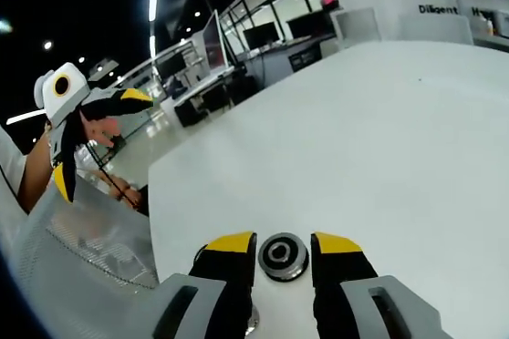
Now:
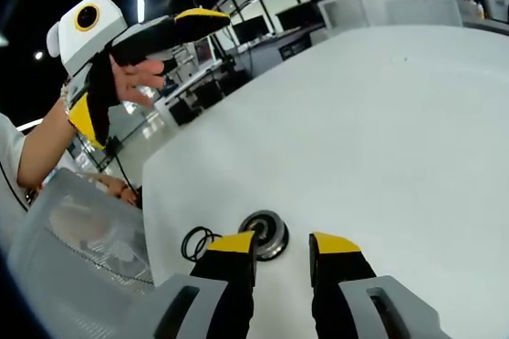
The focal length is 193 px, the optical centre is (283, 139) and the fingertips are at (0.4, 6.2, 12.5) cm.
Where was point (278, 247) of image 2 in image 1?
[299, 270]
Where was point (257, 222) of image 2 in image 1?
[279, 245]
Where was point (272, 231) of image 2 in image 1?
[294, 255]
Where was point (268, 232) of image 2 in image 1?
[290, 256]
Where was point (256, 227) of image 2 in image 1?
[278, 250]
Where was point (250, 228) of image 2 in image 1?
[271, 249]
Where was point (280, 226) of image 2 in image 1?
[302, 249]
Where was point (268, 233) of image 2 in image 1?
[290, 257]
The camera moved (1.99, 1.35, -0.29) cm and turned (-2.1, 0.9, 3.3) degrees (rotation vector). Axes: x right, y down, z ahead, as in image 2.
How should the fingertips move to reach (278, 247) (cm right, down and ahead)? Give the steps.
In image 1: (299, 270)
Lens distortion: too large to triangulate
Depth by eye ≈ 13.7 cm
Right of the camera ≈ -0.4 cm
Down from the camera ≈ 8.7 cm
Offset = (right, down, depth) - fingertips = (-0.4, 8.7, 13.7) - (0.4, 6.2, 12.5) = (-0.8, 2.5, 1.2) cm
Would closing now pinch that exact spot? no
